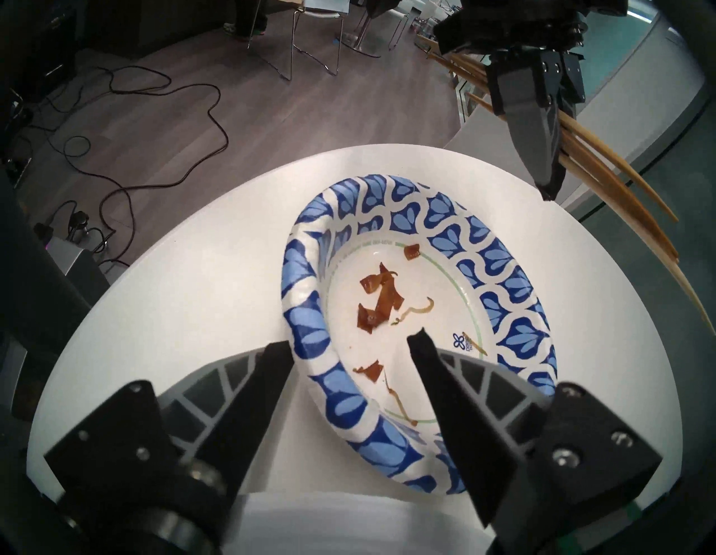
- As seen in the photo, which lies farther from the camera: pixel x=389, y=383 or the floor at x=155, y=117?
= floor at x=155, y=117
- Which lies at the greater depth: pixel x=443, y=11 or pixel x=283, y=9?
= pixel x=443, y=11
- Answer this for the image: pixel x=296, y=44 closer to the camera than pixel x=502, y=134?
= No.
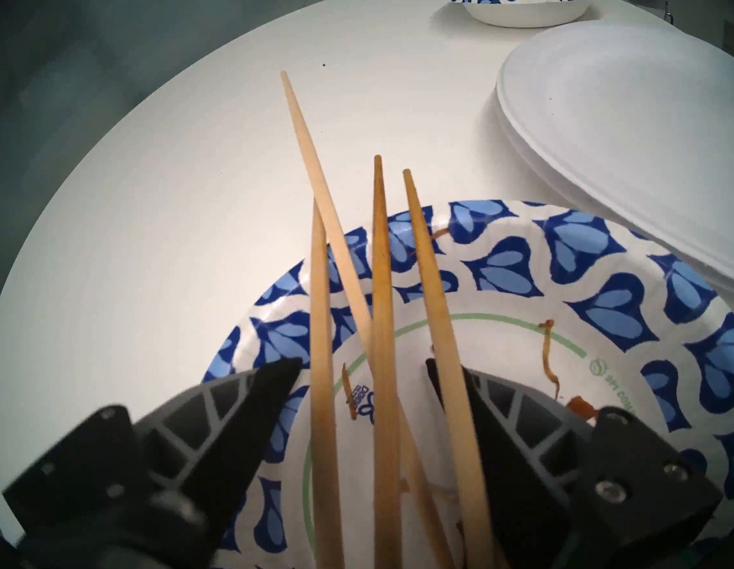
- As seen in the photo, which lies farther from the camera: pixel x=220, y=39 or the chopsticks at x=381, y=276?
= pixel x=220, y=39
- Which lies at the greater depth: pixel x=285, y=7 or pixel x=383, y=550?
= pixel x=285, y=7
- Answer this for the image: pixel x=130, y=215 closer to the camera than pixel x=270, y=457?
= No.
